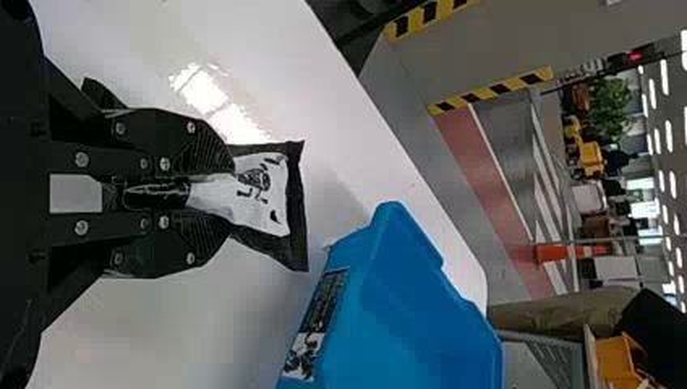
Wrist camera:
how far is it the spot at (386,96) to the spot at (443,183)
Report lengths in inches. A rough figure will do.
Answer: ~34 inches
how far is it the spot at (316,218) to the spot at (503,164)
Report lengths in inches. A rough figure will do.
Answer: ~162 inches
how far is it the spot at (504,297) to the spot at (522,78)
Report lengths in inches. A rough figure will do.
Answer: ~81 inches
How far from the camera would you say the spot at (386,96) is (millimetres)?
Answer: ~2100 millimetres
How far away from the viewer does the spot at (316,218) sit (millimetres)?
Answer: ~337 millimetres
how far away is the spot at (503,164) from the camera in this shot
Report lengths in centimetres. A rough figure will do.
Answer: ~399 centimetres
